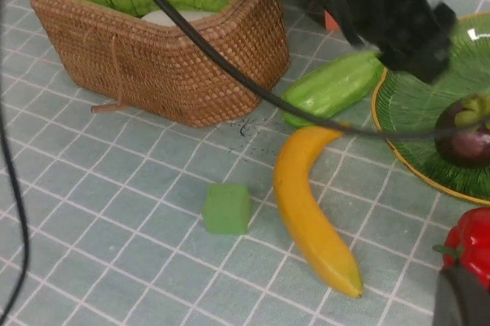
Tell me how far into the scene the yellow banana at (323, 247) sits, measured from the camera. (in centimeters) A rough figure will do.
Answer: Estimated at 46 cm.
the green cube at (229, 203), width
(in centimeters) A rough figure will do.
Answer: Roughly 4 cm.
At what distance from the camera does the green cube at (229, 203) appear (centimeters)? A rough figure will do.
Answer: 50 cm from the camera.
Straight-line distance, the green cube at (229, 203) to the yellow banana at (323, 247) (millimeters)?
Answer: Approximately 95 mm.
